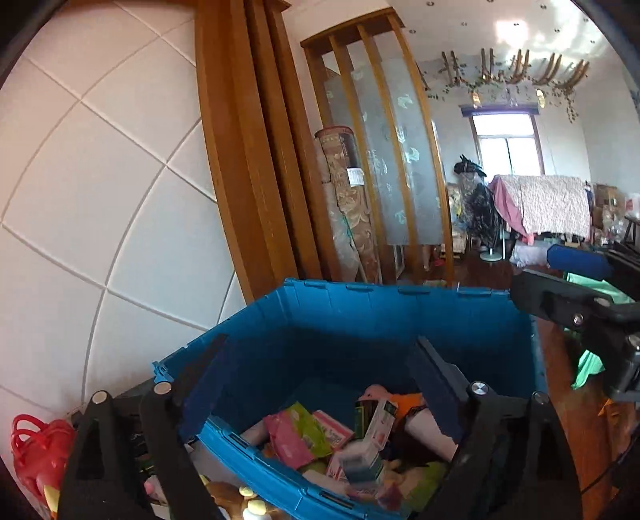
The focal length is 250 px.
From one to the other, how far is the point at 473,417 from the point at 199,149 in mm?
926

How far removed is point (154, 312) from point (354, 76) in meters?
1.61

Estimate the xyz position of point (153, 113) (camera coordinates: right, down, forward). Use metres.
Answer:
(-0.535, -0.512, 0.540)

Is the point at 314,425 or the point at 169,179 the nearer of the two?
the point at 314,425

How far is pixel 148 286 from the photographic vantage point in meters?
0.60

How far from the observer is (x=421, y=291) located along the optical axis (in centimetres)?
42.5

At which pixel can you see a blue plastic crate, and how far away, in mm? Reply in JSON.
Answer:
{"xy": [360, 315], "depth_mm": 519}

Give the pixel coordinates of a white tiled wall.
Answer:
(100, 192)

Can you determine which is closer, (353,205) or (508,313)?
(508,313)

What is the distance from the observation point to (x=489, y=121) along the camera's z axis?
107.76 inches

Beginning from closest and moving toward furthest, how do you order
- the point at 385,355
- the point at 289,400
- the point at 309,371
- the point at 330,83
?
the point at 385,355
the point at 289,400
the point at 309,371
the point at 330,83

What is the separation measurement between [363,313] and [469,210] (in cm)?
341.8

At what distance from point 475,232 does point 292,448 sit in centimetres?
371.7

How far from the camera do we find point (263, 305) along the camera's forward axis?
22.51 inches

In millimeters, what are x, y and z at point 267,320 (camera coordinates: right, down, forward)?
(-124, 120, 579)

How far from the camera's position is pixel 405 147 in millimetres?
1218

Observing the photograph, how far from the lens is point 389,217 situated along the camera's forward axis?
144.0 centimetres

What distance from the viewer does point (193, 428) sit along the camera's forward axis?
0.249 feet

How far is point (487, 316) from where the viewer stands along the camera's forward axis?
1.171ft
